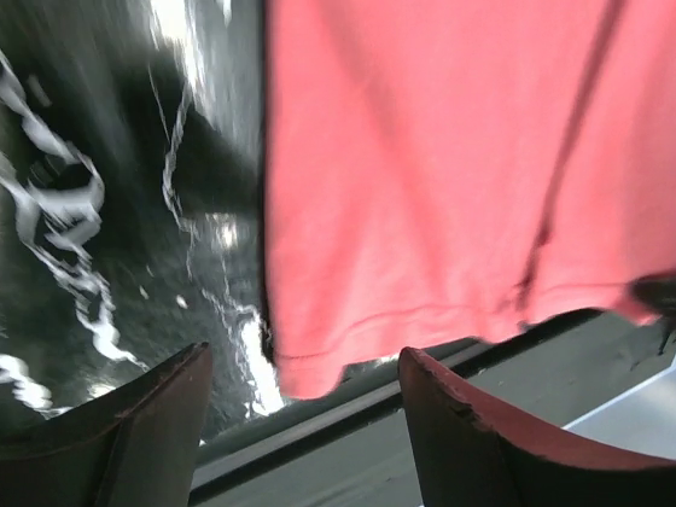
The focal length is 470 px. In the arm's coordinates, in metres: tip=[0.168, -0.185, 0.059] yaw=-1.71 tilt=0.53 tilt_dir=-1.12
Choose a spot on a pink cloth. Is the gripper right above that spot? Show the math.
Pink cloth: at (482, 162)
Going straight down, the gripper lands at: (248, 276)
Error right in the image: about 0.110 m
Error up in the image: about 0.035 m
Image right, in the arm's axes = (cos(yaw), sin(yaw)) = (cos(-1.71), sin(-1.71)) = (-0.139, -0.990)
Image up, in the arm's axes = (-sin(yaw), cos(yaw)) = (0.990, -0.139)
Move = error right * image right + error up * image up = 0.110 * (-0.139, -0.990) + 0.035 * (0.990, -0.139) = (0.019, -0.114) m
Target = tip + move = (0.168, -0.185) + (0.019, -0.114) = (0.187, -0.299) m
Distance to move = sqrt(0.019^2 + (-0.114)^2) = 0.116 m
Lined up (within 0.02 m)? 0.116 >= 0.02, so no
